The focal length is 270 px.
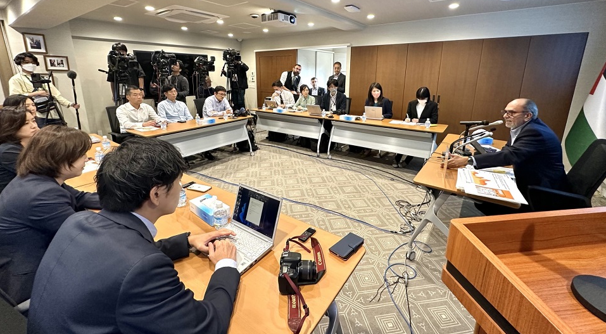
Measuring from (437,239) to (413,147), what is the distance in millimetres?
1852

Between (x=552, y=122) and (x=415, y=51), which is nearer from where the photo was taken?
(x=552, y=122)

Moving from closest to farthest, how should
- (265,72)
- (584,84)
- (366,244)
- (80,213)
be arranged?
1. (80,213)
2. (366,244)
3. (584,84)
4. (265,72)

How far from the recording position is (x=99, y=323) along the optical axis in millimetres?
686

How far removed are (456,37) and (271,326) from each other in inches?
240

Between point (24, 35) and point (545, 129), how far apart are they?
7.56 m

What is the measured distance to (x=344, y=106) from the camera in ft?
18.0

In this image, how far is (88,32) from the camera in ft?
18.9

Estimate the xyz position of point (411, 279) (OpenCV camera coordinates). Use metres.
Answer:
(0.84, 0.87, 2.05)

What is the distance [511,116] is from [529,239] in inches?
73.4

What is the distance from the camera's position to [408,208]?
3112mm

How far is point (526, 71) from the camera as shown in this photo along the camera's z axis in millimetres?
4618

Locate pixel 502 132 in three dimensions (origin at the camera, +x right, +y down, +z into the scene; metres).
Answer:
(3.77, -0.65, 5.00)

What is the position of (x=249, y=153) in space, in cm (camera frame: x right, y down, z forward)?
(-107, -28, 527)

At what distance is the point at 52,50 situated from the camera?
5.08 m

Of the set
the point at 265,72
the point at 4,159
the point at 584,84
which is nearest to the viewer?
the point at 4,159

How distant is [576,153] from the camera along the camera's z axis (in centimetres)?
381

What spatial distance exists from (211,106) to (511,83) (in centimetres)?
552

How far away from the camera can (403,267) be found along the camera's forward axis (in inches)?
85.2

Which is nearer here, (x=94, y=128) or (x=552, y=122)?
(x=552, y=122)

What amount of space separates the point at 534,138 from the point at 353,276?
177 centimetres

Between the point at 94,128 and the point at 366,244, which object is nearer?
the point at 366,244

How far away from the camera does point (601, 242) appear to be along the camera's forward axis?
0.88 m
